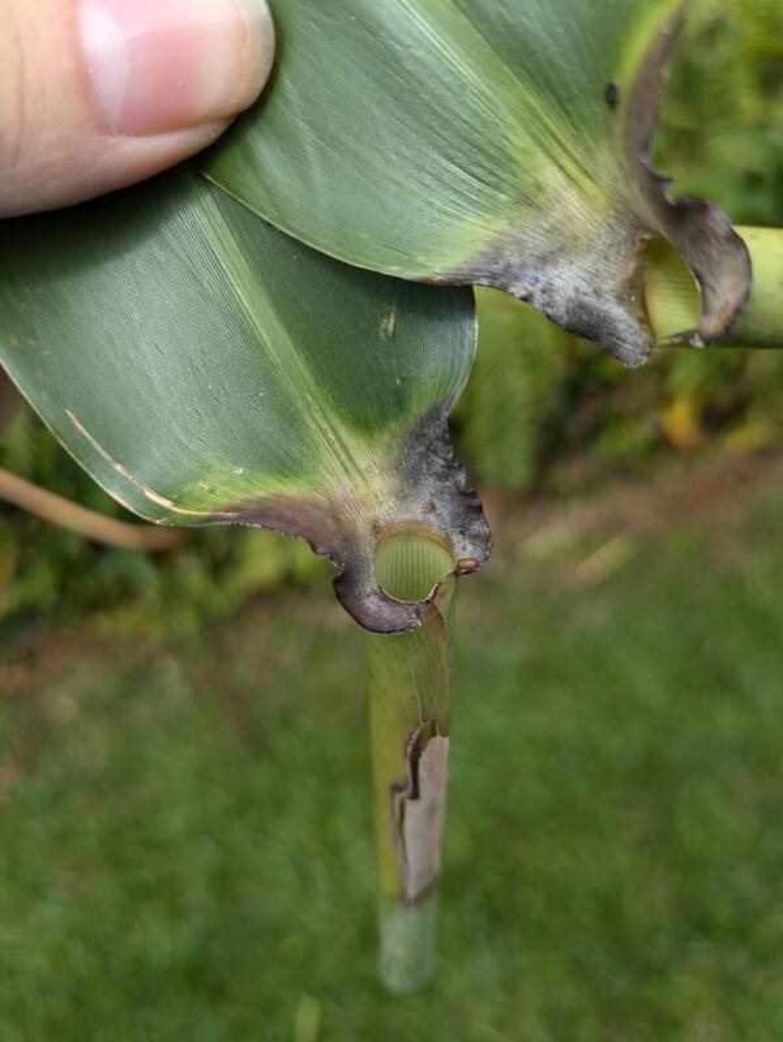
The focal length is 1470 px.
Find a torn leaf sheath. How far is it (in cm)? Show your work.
Pixel: (411, 749)
Edge pixels: (406, 903), (445, 582)
Span in the image = √((445 − 406)² + (903 − 582)²) = 323 px
True span ≈ 3.6 cm
Distance from the camera = focal length × true span ÷ span in the image = 1470 × 3.6 ÷ 323 = 16.4 cm
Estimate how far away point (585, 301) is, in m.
0.132
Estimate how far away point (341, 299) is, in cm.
14.6
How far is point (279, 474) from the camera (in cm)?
14.3
